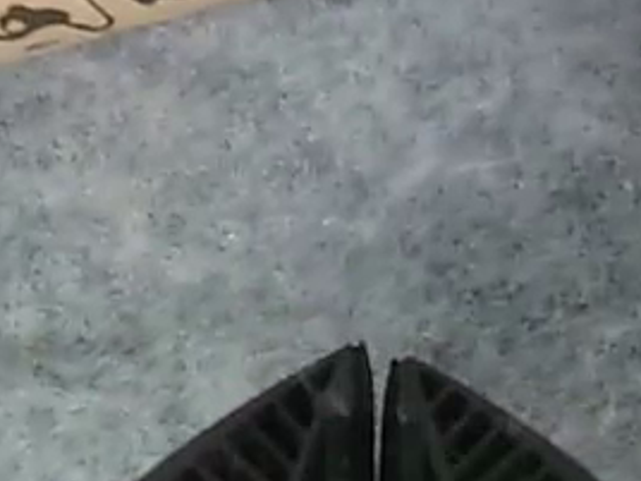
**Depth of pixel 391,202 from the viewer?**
Roughly 17.3 cm.

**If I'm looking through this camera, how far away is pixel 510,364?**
I'd say 17.3 cm.

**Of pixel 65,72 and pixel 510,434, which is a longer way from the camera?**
Pixel 65,72 is the more distant one.

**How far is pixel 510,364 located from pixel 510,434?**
roughly 5.9 cm

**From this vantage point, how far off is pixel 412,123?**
17.4 cm or so.

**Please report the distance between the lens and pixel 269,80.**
The depth is 17.3 cm.

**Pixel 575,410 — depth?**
Looks like 17.3 cm.

